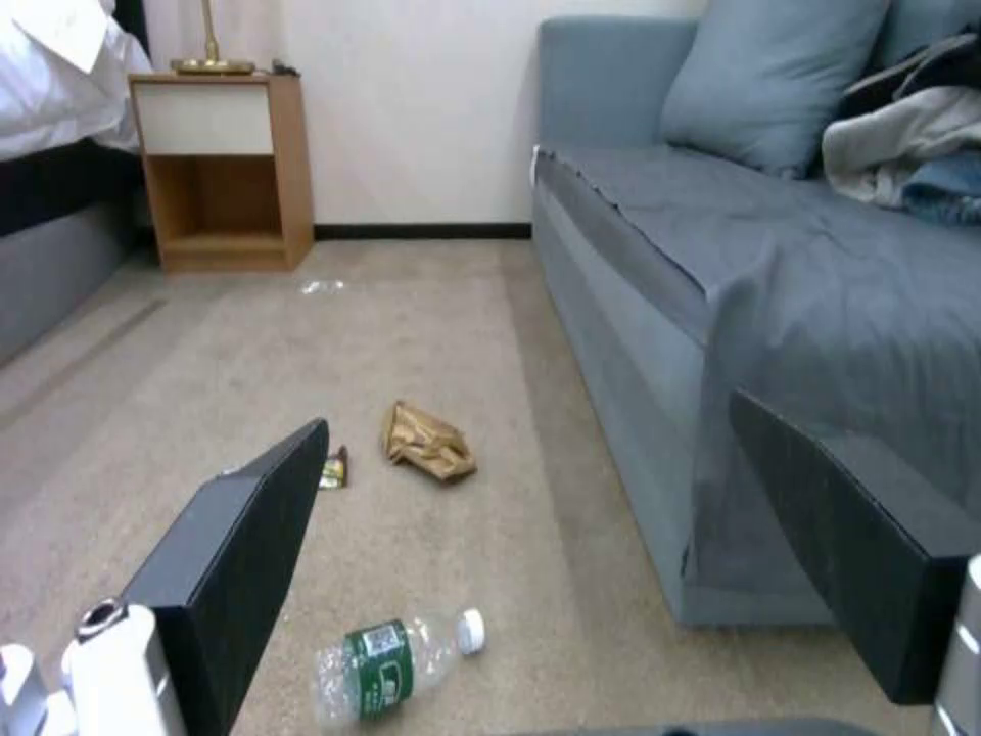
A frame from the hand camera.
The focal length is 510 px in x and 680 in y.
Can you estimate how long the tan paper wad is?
16.1 centimetres
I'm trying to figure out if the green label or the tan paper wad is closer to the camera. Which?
the green label
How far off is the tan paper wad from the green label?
33.8 centimetres
